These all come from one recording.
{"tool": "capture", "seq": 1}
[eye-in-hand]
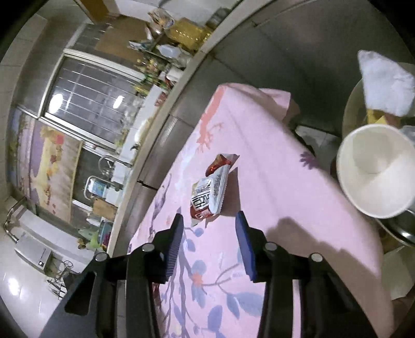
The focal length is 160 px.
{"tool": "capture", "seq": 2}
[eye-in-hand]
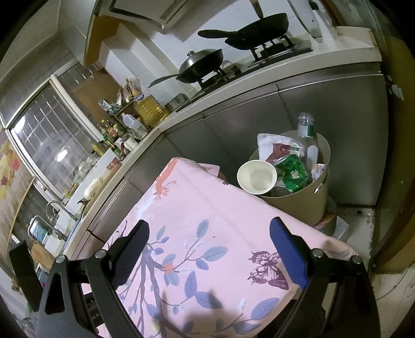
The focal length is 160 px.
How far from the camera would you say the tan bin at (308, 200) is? 10.4 inches
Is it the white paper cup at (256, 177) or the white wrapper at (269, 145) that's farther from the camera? the white wrapper
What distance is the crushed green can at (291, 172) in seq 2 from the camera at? 11.1 inches
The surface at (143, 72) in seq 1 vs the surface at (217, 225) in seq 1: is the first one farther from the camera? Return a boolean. true
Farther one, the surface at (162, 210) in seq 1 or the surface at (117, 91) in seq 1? the surface at (117, 91) in seq 1
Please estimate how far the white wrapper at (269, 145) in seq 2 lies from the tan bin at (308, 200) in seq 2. 7.3 inches
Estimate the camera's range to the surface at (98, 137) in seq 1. 46.2 inches
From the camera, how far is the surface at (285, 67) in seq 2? 12.8 inches
